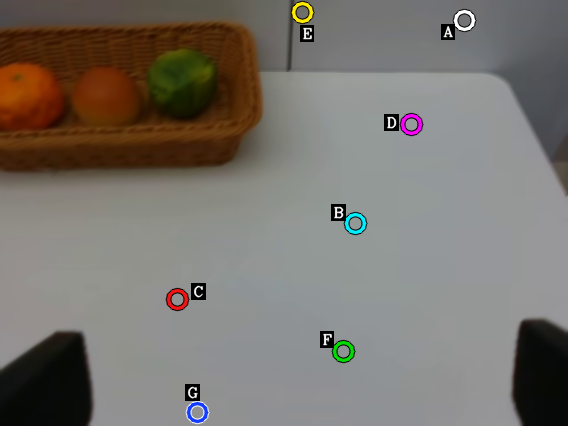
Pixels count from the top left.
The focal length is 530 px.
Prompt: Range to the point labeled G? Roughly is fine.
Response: 369 millimeters

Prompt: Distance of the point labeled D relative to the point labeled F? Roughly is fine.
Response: 289 millimeters

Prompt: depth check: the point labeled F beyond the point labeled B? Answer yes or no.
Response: no

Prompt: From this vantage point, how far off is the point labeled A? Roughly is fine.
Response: 589 millimeters

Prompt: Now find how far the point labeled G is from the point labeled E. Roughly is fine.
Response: 421 millimeters

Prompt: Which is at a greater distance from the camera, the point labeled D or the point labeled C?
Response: the point labeled D

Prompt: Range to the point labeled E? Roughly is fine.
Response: 582 millimeters

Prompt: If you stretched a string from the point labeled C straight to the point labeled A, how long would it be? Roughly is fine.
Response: 428 millimeters

